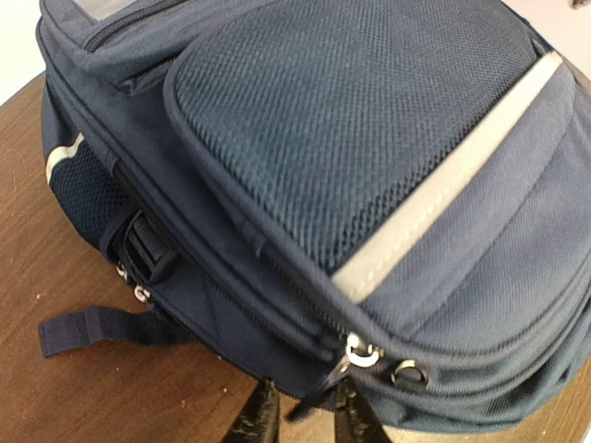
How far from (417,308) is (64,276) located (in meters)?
0.233

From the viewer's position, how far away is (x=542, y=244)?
0.078 metres

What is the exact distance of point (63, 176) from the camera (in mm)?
143

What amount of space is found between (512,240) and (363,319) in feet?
0.173

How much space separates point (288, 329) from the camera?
0.094 m

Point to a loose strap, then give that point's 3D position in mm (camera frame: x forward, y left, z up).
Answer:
[92,328], at (154, 128, -59)

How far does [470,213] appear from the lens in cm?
8.0

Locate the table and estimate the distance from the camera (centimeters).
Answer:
[45,240], 19.0 centimeters

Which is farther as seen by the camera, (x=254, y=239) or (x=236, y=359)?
(x=236, y=359)

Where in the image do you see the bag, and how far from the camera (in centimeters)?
(369, 166), 8.4 centimeters

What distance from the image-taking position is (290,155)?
0.084 metres

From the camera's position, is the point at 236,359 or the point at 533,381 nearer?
the point at 533,381

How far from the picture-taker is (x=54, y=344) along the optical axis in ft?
0.518

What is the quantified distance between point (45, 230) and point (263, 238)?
0.228m

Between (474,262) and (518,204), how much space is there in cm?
2.8

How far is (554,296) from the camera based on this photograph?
0.073 m

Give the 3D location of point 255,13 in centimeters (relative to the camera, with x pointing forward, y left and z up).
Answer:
(10.3, 1.9, 8.8)

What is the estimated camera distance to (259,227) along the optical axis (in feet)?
0.256

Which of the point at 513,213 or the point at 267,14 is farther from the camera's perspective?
the point at 267,14

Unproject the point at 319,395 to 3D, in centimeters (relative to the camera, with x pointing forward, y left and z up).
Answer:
(9.1, -0.5, -5.3)

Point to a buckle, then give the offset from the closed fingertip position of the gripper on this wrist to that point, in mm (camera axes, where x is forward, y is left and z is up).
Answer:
(148, 245), offset (40, 73, 47)
